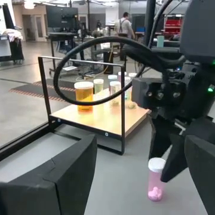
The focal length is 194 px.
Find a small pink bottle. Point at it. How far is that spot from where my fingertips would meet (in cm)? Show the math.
Where the fingertips would meet: pixel (142, 143), depth ≈ 11.0 cm
Small pink bottle: pixel (155, 178), depth ≈ 28.2 cm
Ahead = object depth − fingertip depth = 28.2 − 11.0 = 17.2 cm
Right of the fingertips ≈ 3.6 cm
Down from the fingertips ≈ 8.3 cm
Distance = √(ahead² + right² + down²) = √(17.2² + 3.6² + 8.3²) = 19.4 cm
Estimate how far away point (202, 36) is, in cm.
16.9
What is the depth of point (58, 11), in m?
3.219
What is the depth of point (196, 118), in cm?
23.3
